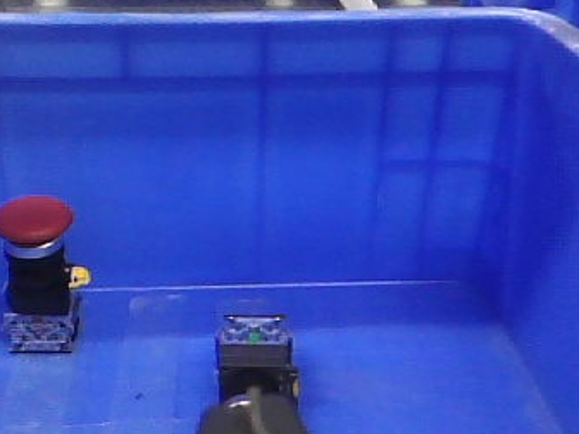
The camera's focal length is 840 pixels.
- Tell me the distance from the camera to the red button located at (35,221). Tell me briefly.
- About 0.390 m from the camera.
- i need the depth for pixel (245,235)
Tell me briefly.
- Maybe 0.459 m.
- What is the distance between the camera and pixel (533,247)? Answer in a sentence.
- The depth is 0.415 m.
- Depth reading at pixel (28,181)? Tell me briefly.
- Around 0.432 m.
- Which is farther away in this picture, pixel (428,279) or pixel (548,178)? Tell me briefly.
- Pixel (428,279), by depth.
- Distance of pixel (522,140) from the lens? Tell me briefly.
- Depth: 0.425 m.
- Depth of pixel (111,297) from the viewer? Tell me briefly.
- Depth: 0.462 m.
